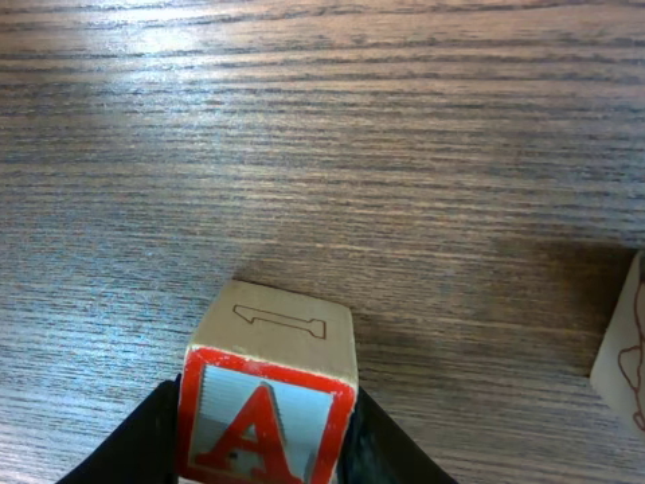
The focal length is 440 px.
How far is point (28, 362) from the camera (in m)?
0.12
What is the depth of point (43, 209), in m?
0.11
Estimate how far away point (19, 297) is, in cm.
11.6
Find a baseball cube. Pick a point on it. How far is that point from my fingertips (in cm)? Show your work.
Where the fingertips would meet: at (258, 400), depth: about 9.5 cm
Baseball cube: at (270, 378), depth: about 7.5 cm
Ahead = object depth - fingertip depth = 7.5 - 9.5 = -2.0 cm
Right of the fingertips: about 0.2 cm
Down from the fingertips: about -1.1 cm
Distance = sqrt(ahead^2 + right^2 + down^2) = sqrt((-2.0)^2 + 0.2^2 + (-1.1)^2) = 2.3 cm
